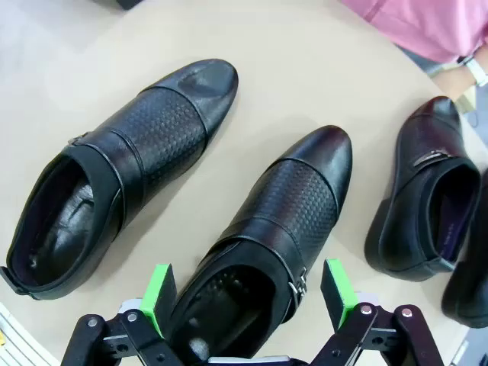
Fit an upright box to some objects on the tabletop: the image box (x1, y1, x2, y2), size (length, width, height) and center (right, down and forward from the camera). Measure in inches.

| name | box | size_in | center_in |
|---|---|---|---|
| black leather shoe | [169, 126, 352, 364] | [9.0, 2.9, 4.0] | [1.2, 1.5, 8.5] |
| black leather shoe | [365, 97, 480, 281] | [9.8, 2.9, 3.7] | [8.1, -0.7, 10.1] |

